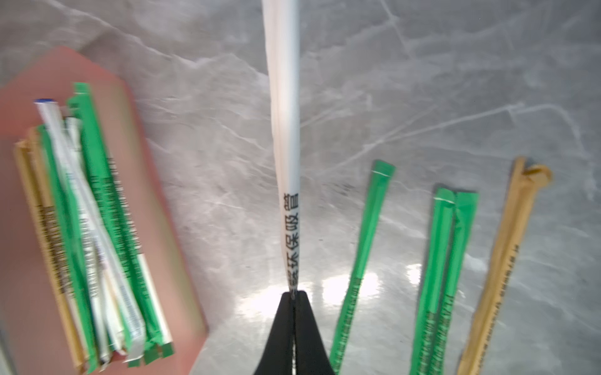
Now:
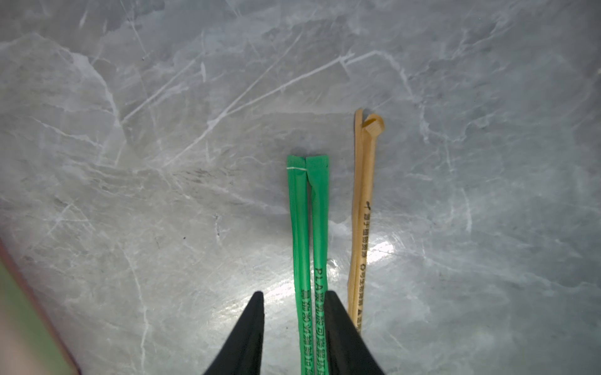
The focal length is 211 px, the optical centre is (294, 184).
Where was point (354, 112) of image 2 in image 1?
[514, 158]
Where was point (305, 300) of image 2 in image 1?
[430, 321]
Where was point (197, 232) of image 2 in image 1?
[333, 237]
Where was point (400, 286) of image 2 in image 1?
[530, 333]
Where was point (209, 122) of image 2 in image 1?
[365, 145]
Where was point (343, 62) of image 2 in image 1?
[511, 110]
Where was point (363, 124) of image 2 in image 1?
[525, 171]
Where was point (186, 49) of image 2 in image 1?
[357, 80]
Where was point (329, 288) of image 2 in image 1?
[452, 315]
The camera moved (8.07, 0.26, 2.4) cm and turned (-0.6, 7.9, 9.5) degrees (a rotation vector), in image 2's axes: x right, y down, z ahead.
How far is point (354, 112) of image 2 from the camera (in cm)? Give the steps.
Match in image 1: (514, 158)
Lens distortion: small
Corrected for the turn = (514, 158) rotated by (0.6, -7.9, -9.5) degrees = (455, 129)
Parallax in x = 455 - 354 = 101 px
Pixels from centre = 455 - 294 = 161 px
Depth = (focal length * move right - pixels from centre * move ahead) / parallax = (211 * 8.07 - 161 * 2.4) / 101 = (1702.77 - 386.4) / 101 = 1316.37 / 101 = 13.0 cm
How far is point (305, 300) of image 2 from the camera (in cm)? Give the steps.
Match in image 1: (430, 321)
Lens distortion: small, but non-square pixels can throw off triangulation
Depth: about 14.1 cm
